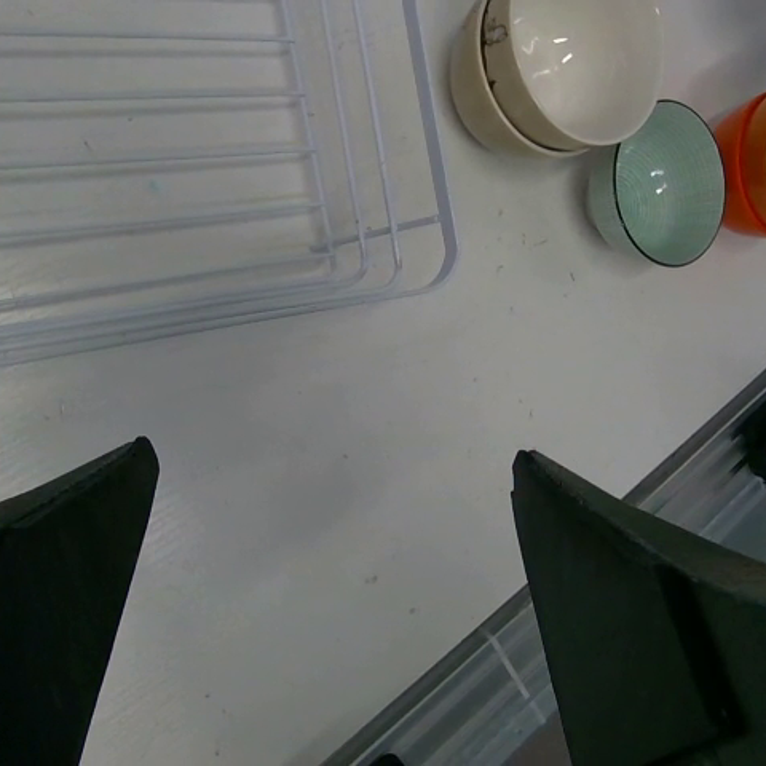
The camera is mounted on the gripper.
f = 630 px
the rack at (69, 187) depth along approach from the fingertips	197 millimetres.
claw tip to the cream bowl at (573, 64) distance	374 millimetres.
the teal bowl at (658, 198) left/right of gripper	Right.
fingertip plane to the teal bowl at (658, 198)	325 millimetres.
lateral correction for the rack at (69, 187)	Left 144 millimetres.
